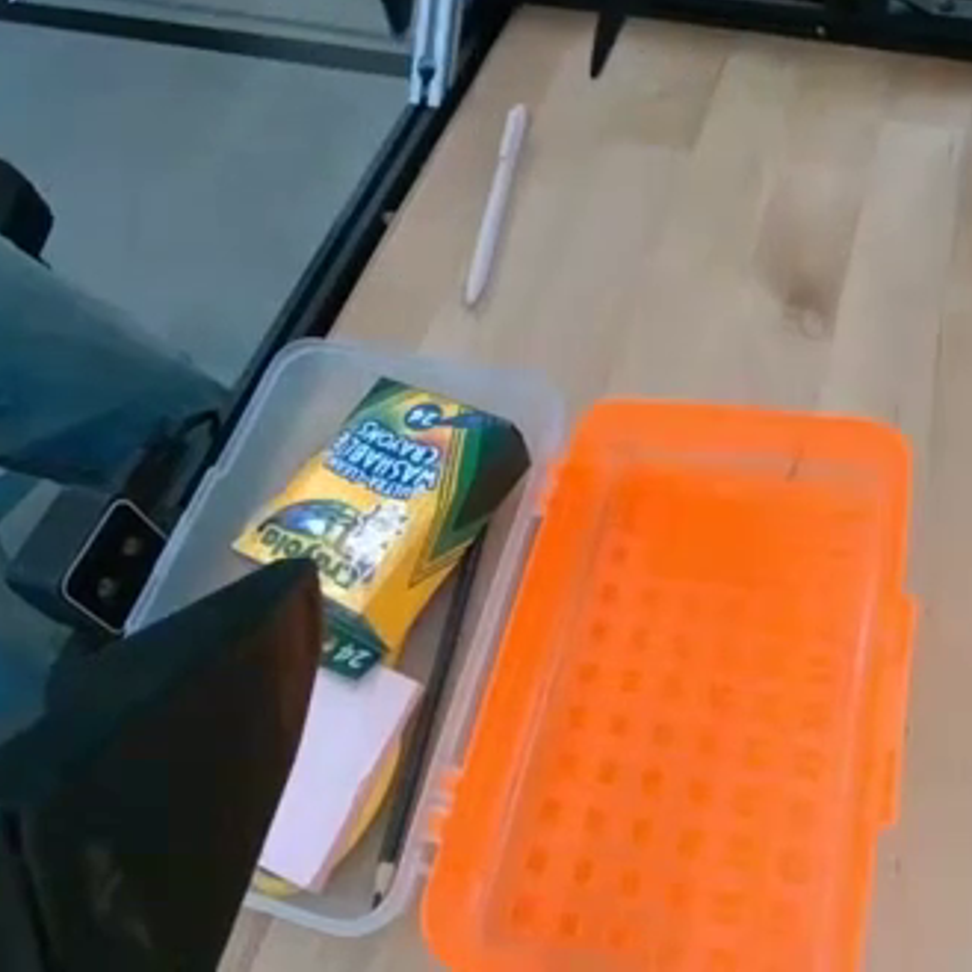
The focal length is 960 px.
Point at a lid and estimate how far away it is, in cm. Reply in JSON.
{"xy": [683, 678], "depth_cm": 36.2}
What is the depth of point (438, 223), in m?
0.513
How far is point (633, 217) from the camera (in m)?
0.504
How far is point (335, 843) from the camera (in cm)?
32.5
